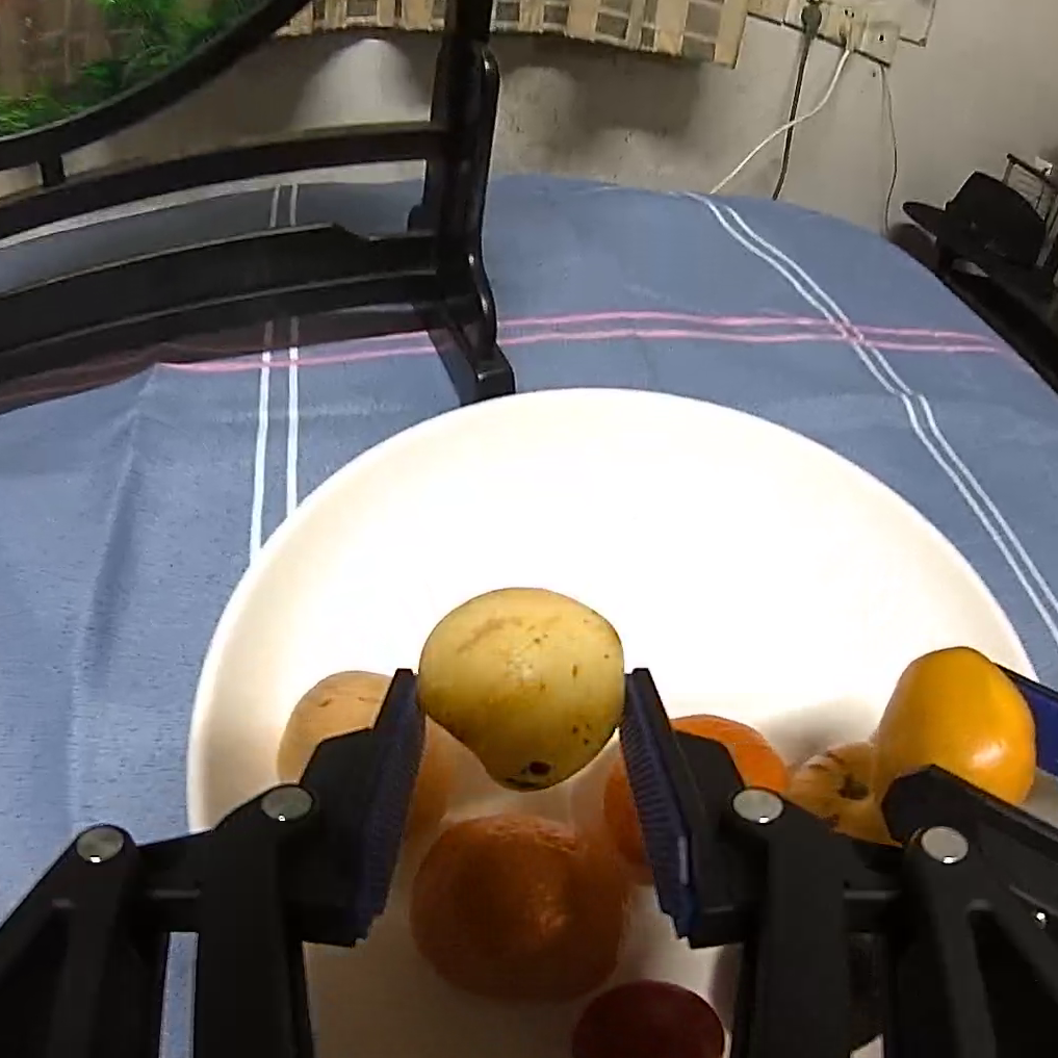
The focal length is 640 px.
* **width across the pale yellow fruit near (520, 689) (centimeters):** 3.7
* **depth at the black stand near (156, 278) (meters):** 0.226
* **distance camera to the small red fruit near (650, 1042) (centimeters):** 9.4
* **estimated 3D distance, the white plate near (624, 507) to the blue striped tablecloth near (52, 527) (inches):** 8.3
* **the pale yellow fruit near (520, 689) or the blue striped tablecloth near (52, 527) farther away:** blue striped tablecloth
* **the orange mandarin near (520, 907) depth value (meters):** 0.102
